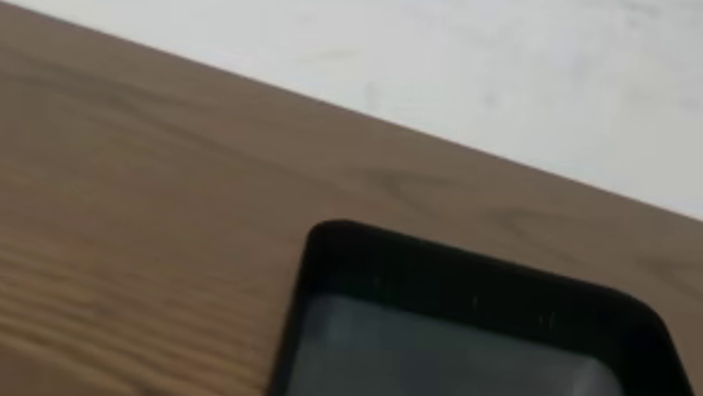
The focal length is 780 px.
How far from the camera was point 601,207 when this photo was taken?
584 millimetres

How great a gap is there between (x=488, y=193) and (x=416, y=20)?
13.7cm

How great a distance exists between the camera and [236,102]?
0.582m

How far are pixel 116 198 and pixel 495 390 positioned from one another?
229 millimetres

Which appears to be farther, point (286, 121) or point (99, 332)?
point (286, 121)

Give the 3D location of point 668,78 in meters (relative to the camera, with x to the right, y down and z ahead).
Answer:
(0.233, -0.088, 0.564)

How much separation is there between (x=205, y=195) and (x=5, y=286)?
0.133 m

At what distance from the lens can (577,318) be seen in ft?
1.302

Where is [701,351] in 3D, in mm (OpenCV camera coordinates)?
(209, 92, 446)

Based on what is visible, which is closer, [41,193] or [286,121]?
[41,193]

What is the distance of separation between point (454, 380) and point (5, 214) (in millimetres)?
238

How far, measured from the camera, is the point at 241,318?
1.231 feet

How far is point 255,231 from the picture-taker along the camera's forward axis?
1.451 feet

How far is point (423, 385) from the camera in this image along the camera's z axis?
14.28 inches

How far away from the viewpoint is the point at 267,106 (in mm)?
587

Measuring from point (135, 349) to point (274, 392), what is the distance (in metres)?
0.068

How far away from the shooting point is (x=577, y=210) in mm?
569

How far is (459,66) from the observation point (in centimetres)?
58.6

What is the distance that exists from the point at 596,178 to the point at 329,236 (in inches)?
11.88

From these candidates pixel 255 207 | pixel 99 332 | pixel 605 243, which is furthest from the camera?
pixel 605 243

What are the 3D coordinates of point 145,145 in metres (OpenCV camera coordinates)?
(-0.127, -0.032, 0.495)

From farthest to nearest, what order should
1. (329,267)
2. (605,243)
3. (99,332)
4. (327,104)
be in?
(327,104) > (605,243) > (329,267) > (99,332)

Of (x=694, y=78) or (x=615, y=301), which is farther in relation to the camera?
(x=694, y=78)
